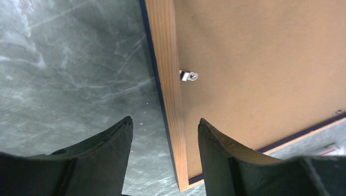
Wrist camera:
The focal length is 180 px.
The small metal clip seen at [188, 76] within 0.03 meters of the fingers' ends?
no
